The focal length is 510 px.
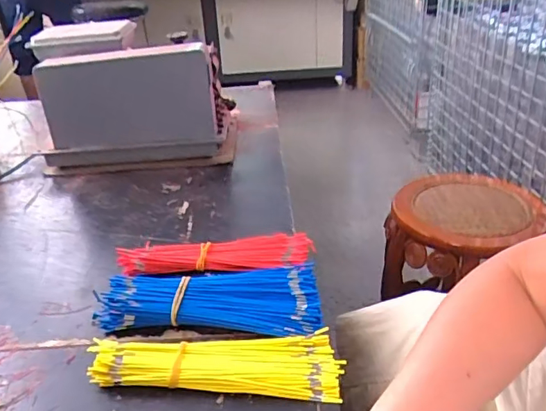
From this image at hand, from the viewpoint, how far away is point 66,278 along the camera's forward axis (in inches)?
25.52

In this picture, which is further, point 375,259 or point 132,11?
point 132,11

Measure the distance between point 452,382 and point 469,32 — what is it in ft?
4.045

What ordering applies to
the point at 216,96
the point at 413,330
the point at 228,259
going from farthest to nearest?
the point at 216,96, the point at 228,259, the point at 413,330

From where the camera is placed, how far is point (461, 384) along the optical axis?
341 millimetres

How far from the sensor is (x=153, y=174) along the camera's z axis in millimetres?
903

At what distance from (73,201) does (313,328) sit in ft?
1.651

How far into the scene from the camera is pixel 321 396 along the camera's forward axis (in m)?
0.465

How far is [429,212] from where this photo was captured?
1076 mm

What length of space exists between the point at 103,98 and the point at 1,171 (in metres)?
0.287

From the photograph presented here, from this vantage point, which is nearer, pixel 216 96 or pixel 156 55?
pixel 156 55

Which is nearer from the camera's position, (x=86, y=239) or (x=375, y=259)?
(x=86, y=239)

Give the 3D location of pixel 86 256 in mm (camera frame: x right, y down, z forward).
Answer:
(-254, 69, 687)

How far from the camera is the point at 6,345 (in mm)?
543

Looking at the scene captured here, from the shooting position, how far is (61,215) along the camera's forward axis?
0.798 meters

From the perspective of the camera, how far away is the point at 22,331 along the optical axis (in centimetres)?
56.2

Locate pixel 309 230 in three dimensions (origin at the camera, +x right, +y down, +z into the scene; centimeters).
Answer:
(11.8, 8.0, 164.0)

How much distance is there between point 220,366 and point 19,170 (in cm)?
66.7

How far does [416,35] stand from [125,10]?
4.063ft

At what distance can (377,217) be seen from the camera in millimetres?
1829

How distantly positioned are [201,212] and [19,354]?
1.075 ft

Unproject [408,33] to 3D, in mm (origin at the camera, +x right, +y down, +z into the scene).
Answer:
(588, -745, 2197)

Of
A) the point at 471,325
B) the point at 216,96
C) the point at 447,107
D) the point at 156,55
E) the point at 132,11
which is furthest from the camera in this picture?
the point at 132,11
